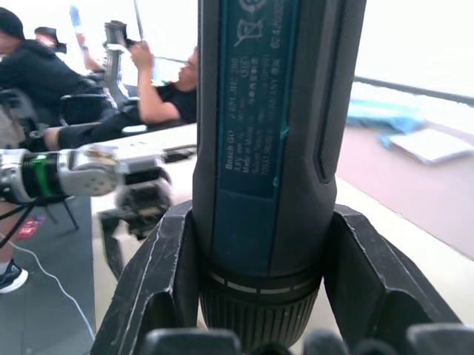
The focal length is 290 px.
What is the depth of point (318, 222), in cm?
7.0
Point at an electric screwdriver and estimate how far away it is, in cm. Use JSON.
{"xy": [278, 57], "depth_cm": 5.6}
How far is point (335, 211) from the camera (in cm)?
7.8
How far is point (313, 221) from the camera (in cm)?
6.8
